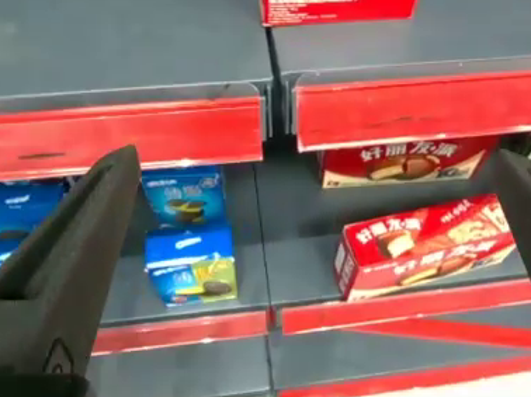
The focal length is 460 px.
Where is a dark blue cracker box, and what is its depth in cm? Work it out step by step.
Position in the image: (190, 258)
Endpoints: (146, 270), (233, 260)
Span in pixels = sqrt((233 - 146)^2 + (270 - 260)^2) = 88 px
Actual span ≈ 10.0 cm
Depth = focal length * actual span / span in pixels = 460 * 10.0 / 88 = 52.3 cm
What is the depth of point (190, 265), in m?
0.54
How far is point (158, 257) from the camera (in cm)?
53.0
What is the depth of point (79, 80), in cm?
26.5
